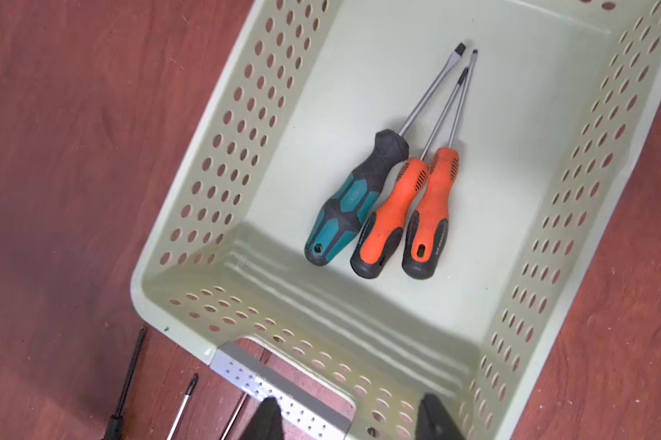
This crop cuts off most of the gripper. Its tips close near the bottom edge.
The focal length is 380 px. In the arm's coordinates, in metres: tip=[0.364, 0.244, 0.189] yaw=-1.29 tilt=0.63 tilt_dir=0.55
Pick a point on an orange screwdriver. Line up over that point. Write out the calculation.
Orange screwdriver: at (383, 229)
Where the gripper would land: (404, 322)
Offset right in the picture ≈ -0.012 m
Offset up in the picture ≈ 0.057 m
Picture right, in the arm's axes = (cos(yaw), sin(yaw)) = (cos(-1.29), sin(-1.29)) = (0.277, -0.961)
Picture up, in the arm's axes = (-sin(yaw), cos(yaw)) = (0.961, 0.277)
Move = offset right × picture right + offset up × picture up = -0.012 × (0.277, -0.961) + 0.057 × (0.961, 0.277) = (0.051, 0.027) m
New position = tip + move = (0.364, 0.244) + (0.051, 0.027) = (0.415, 0.271) m
Length of the move = √(0.051² + 0.027²) = 0.058 m
Already lined up (within 0.02 m)? 0.058 ≥ 0.02, so no
